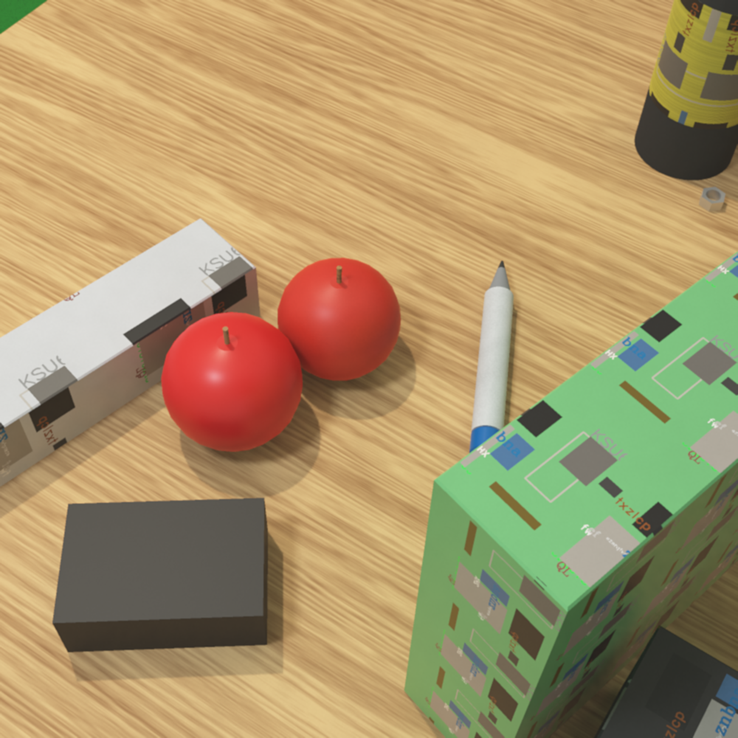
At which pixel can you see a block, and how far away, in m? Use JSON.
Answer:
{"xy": [163, 575], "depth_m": 0.454}

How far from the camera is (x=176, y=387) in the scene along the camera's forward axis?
490 millimetres

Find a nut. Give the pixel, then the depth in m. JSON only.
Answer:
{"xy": [713, 195], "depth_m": 0.637}

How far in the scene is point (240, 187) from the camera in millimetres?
635

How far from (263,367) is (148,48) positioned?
1.053 ft

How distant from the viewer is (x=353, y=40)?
2.362ft

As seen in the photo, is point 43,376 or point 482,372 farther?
point 482,372

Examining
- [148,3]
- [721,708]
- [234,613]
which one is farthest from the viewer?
[148,3]

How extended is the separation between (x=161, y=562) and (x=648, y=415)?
0.225 m

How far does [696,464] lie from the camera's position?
0.321m

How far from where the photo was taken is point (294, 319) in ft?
1.704

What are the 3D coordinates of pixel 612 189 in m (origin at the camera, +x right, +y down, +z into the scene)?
(0.145, -0.107, 0.642)

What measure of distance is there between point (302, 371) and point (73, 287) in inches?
5.44

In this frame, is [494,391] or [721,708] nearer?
[721,708]

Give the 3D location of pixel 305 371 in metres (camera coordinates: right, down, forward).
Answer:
(-0.033, 0.001, 0.557)

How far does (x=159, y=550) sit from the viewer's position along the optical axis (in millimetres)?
461

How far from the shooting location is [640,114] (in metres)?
0.657

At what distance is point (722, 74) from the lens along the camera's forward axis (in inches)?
23.01

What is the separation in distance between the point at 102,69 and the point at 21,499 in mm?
316
